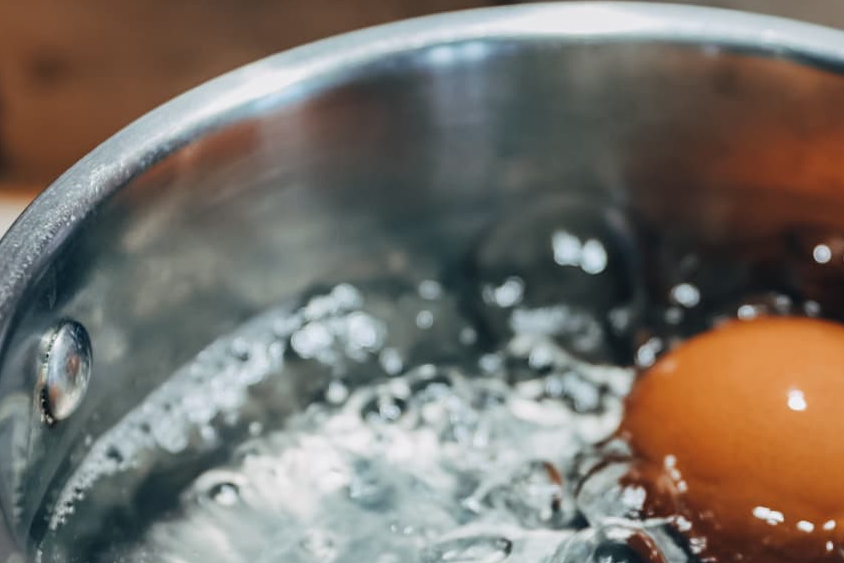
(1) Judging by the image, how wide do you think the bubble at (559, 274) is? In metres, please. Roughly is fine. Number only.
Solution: 0.03
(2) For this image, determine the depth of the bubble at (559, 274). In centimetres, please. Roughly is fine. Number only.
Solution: 42
